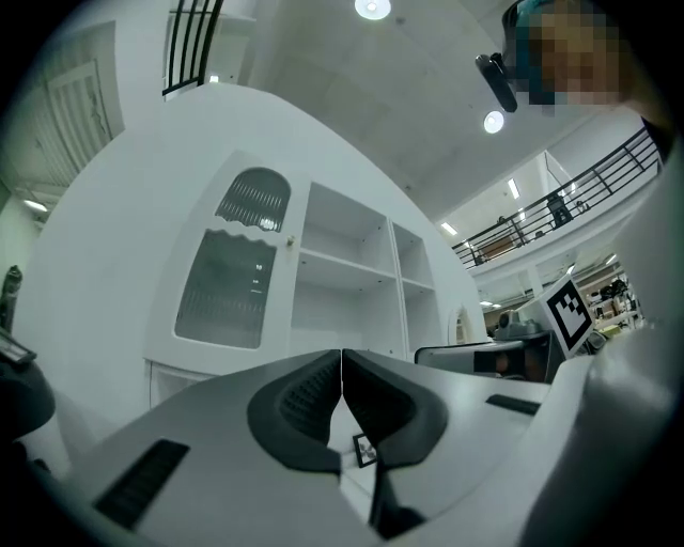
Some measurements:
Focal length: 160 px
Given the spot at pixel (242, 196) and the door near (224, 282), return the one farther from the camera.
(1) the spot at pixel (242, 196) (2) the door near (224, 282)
1

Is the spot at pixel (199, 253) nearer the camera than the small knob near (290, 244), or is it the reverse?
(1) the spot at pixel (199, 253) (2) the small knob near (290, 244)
1

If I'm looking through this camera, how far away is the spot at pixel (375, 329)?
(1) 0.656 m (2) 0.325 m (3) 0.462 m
1

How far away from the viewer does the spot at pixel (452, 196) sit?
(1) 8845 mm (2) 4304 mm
2

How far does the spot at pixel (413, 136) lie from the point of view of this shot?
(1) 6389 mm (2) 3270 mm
2

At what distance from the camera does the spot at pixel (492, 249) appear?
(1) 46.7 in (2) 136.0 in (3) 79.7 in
2

